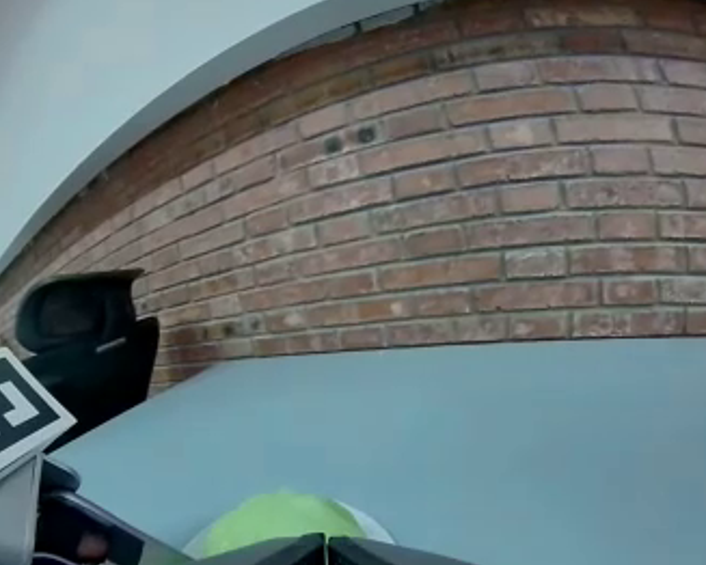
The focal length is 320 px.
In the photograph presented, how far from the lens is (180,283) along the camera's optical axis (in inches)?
33.38

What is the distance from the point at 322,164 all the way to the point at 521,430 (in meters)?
0.595

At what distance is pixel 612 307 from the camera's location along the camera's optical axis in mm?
519

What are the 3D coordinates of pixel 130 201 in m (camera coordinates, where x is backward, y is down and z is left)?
(-0.882, -0.276, 0.654)

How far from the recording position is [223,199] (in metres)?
0.769

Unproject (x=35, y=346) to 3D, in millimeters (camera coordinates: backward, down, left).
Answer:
(-458, 81, 604)

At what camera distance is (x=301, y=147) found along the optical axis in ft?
2.267

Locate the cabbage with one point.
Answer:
(266, 522)

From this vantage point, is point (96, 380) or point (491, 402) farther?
point (96, 380)

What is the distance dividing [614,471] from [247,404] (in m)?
0.495

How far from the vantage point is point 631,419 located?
0.270 metres

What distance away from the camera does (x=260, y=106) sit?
2.329ft

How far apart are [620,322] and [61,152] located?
147.4 cm

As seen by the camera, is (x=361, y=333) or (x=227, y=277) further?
(x=227, y=277)

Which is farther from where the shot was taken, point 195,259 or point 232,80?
point 195,259

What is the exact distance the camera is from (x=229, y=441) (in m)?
0.369

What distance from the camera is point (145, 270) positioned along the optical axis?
893 millimetres

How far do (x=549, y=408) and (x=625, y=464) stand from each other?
122 millimetres
